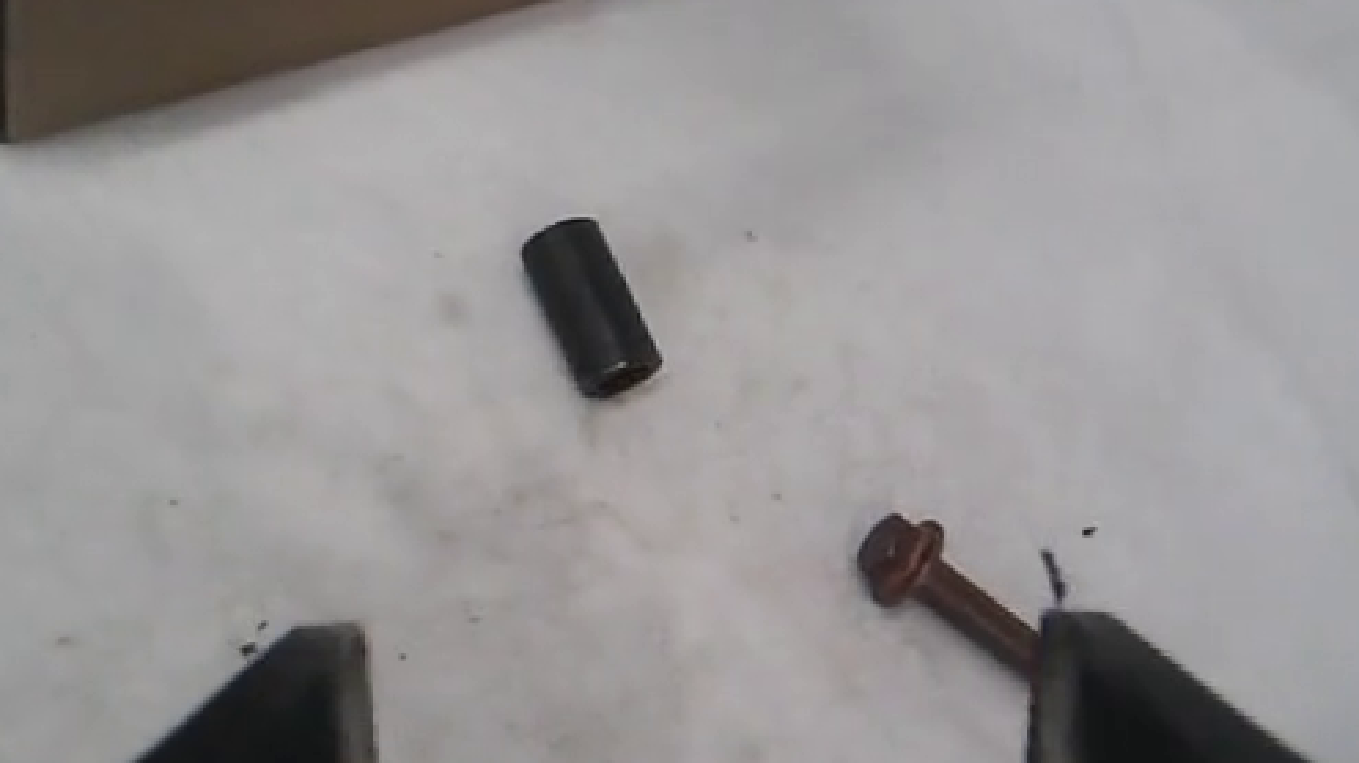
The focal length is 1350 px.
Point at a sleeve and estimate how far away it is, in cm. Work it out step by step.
Pixel: (591, 306)
Edge pixels: (550, 225), (628, 391)
Size in pixels = sqrt((628 - 550)**2 + (391 - 225)**2) = 183 px
True size ~ 3.8 cm
Depth = focal length * true size / size in pixels = 1350 * 3.8 / 183 = 28.0 cm
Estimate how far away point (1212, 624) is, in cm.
31.8
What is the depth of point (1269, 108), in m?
0.436
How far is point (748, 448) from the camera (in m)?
0.289
